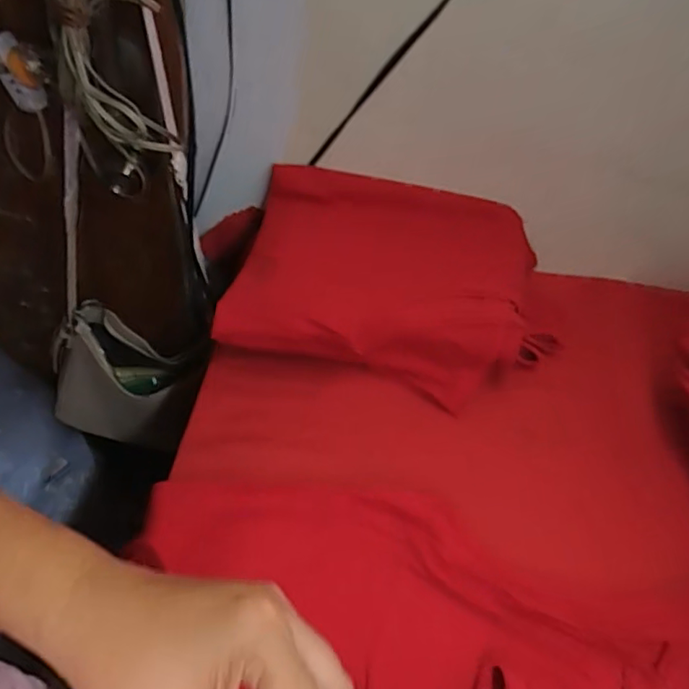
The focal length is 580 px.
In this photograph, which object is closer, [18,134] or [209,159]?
[18,134]

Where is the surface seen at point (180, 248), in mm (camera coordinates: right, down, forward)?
(-232, -136, 817)

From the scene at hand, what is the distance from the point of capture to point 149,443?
91.9 centimetres

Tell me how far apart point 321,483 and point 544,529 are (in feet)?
0.73

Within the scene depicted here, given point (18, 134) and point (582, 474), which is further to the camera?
point (18, 134)

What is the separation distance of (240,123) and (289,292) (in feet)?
0.79

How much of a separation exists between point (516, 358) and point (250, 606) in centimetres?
50.9

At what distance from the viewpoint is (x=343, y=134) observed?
0.74 meters

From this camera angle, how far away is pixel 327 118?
72.7cm

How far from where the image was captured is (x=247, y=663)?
23.7 cm

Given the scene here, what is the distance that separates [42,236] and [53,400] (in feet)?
0.93

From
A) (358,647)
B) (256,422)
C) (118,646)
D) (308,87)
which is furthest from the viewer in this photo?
(308,87)

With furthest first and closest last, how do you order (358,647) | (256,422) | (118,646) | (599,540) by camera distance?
(256,422) → (599,540) → (358,647) → (118,646)

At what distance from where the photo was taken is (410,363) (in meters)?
0.67

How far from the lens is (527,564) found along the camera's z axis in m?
0.54

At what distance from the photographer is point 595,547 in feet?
1.81

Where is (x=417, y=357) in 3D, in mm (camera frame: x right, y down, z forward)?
(84, 15, 665)

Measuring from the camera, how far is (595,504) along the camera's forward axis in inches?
22.96

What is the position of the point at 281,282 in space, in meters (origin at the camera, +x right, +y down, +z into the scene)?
(-0.073, -0.071, 0.662)

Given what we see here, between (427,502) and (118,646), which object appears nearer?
(118,646)

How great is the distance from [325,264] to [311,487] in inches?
10.13

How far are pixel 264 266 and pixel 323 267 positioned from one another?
6.9cm

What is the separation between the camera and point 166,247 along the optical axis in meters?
0.82
